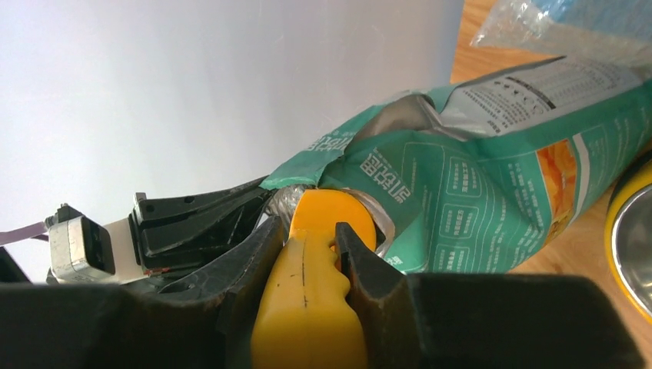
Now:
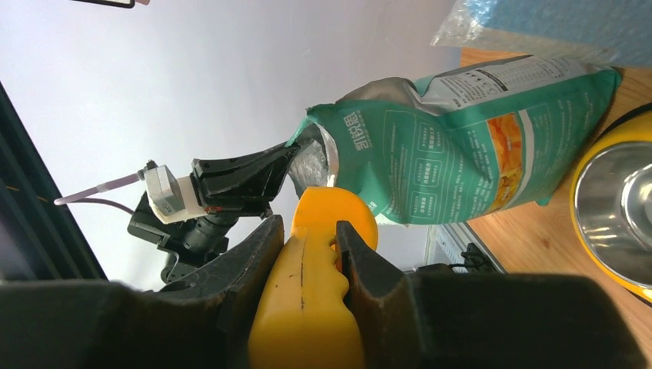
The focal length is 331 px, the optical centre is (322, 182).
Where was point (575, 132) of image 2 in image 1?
[631, 157]
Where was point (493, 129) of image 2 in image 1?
[545, 162]
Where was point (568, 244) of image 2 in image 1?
[599, 279]
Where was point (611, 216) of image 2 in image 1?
out of view
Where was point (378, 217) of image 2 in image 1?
hidden
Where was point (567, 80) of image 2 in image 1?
[621, 92]
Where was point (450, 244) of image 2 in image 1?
hidden
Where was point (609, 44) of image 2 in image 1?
out of view
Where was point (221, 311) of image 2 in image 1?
on the gripper
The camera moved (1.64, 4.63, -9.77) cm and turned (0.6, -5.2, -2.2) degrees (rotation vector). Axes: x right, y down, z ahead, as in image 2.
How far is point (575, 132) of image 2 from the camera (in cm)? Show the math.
Same point in image 1: (631, 157)
Lens distortion: small
With the camera's turn undone = (631, 157) rotated by (-0.6, 5.2, 2.2) degrees = (693, 172)
Disparity in x = 693 - 575 = 118 px
Pixels from centre = 693 - 322 = 371 px
Depth = (focal length * move right - pixels from centre * move ahead) / disparity = (331 * 1.64 - 371 * (-9.77)) / 118 = (542.84 - (-3624.67)) / 118 = 4167.51 / 118 = 35.3 cm
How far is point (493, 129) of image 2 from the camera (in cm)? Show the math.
Same point in image 1: (545, 162)
Lens distortion: small
With the camera's turn undone = (545, 162) rotated by (-0.6, 5.2, 2.2) degrees = (592, 174)
Disparity in x = 592 - 493 = 99 px
Pixels from centre = 592 - 322 = 270 px
Depth = (focal length * move right - pixels from centre * move ahead) / disparity = (331 * 1.64 - 270 * (-9.77)) / 99 = (542.84 - (-2637.9)) / 99 = 3180.74 / 99 = 32.1 cm
